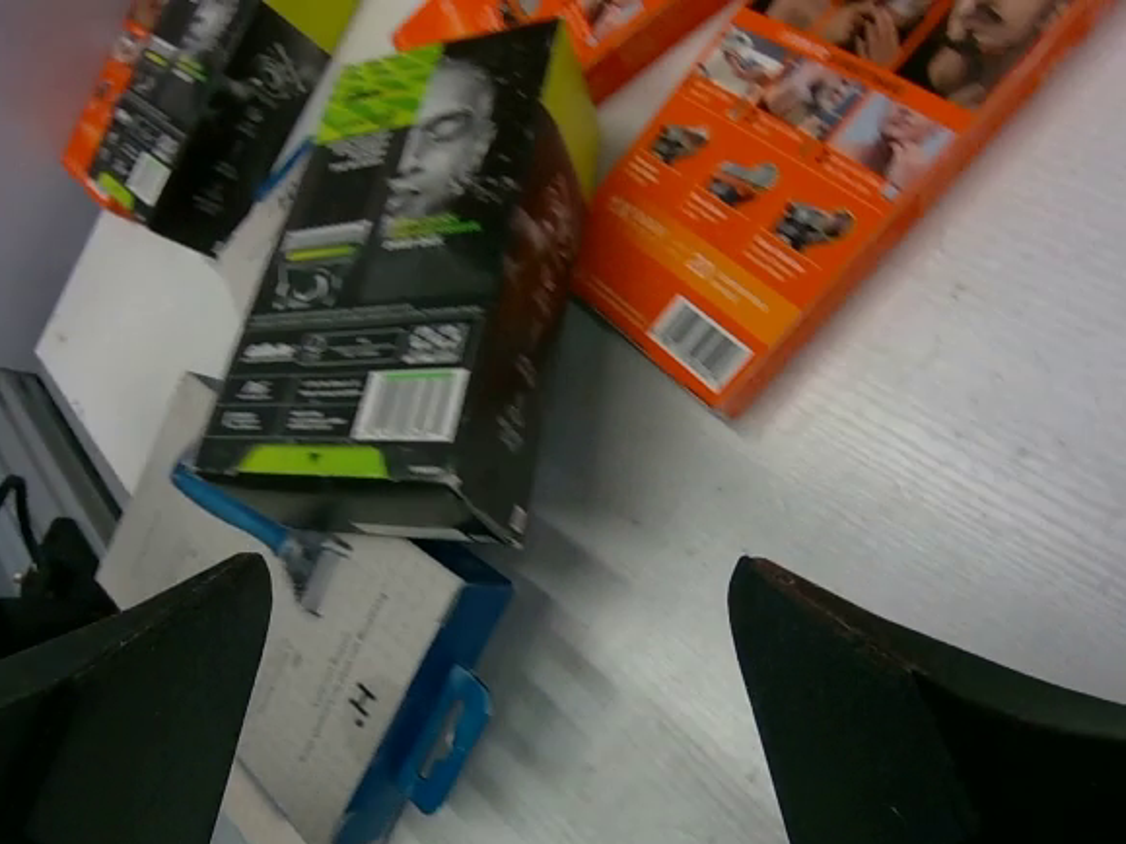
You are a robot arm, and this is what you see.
Tell me the distance from the viewpoint to the orange pack at (825, 117). I need it in mm.

About 249 mm.

So how long's the black box at (376, 409) in mm?

About 182 mm.

I need the width of the black box at (376, 409). I need it in mm.

About 104 mm.

The orange pack at (825, 117) and the black box at (376, 409): distance in mm?

About 175 mm.

